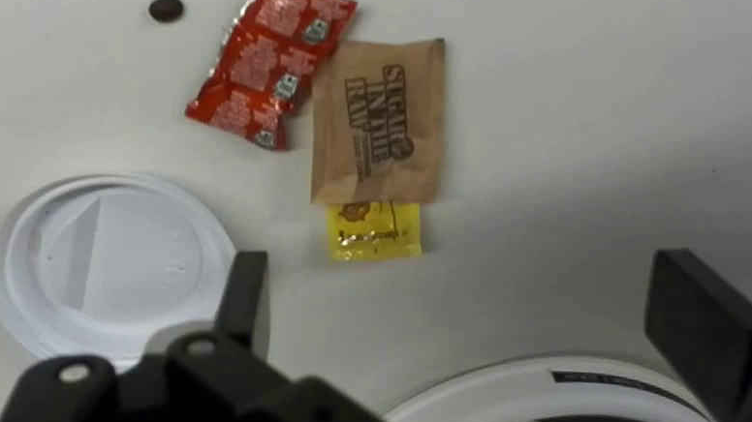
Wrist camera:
Which way, left or right in the image, would the round white lid be shoved if the smaller yellow packet @ (376, 230) were pushed straight into it? Answer: Left.
A gripper sweeps horizontally across the image from the left edge to the right edge. Which does it pass first, the round white lid or the brown sugar packet @ (380, 121)? Answer: The round white lid.
Reading the image line by line, starting at the top like a page of text, which of the brown sugar packet @ (380, 121) or the round white lid comes earlier? Answer: The brown sugar packet.
In a top-to-bottom list of what's in the photo, would the smaller yellow packet @ (376, 230) be placed after the red packet @ (275, 59)? Answer: Yes.
